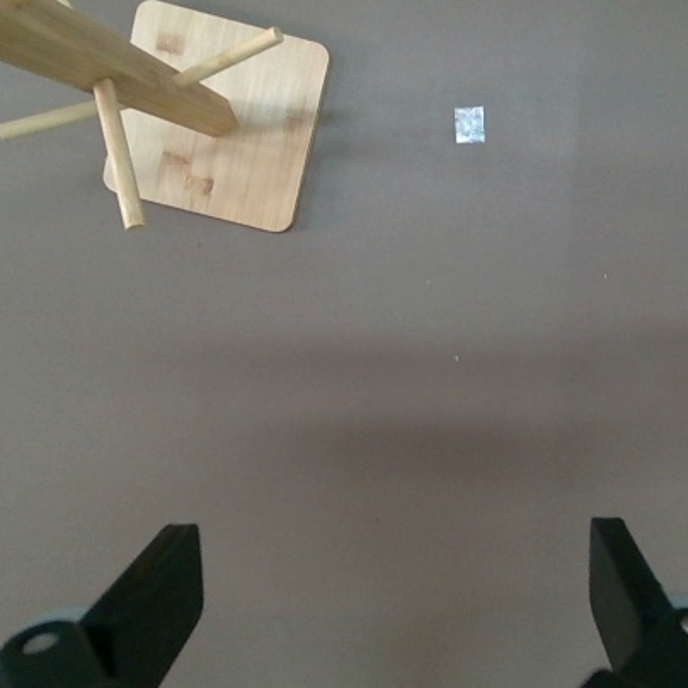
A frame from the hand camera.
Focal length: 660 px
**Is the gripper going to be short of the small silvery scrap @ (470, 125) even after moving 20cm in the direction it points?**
yes

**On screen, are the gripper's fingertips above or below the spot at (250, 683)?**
above

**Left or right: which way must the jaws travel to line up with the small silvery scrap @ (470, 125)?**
right

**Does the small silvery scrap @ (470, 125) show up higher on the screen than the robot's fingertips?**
yes

